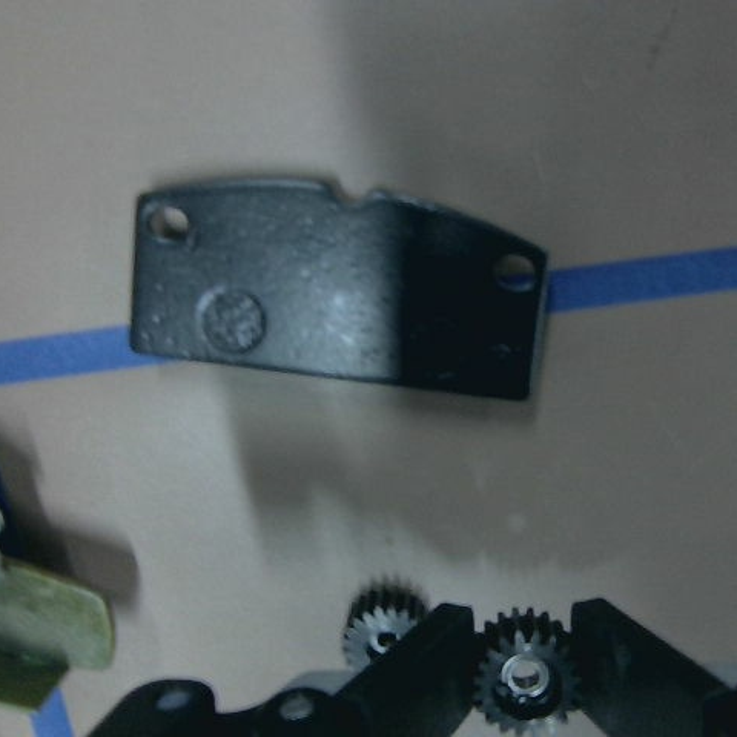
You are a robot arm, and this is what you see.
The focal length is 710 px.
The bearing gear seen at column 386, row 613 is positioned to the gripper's left.
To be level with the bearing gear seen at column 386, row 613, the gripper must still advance 1.3 centimetres.
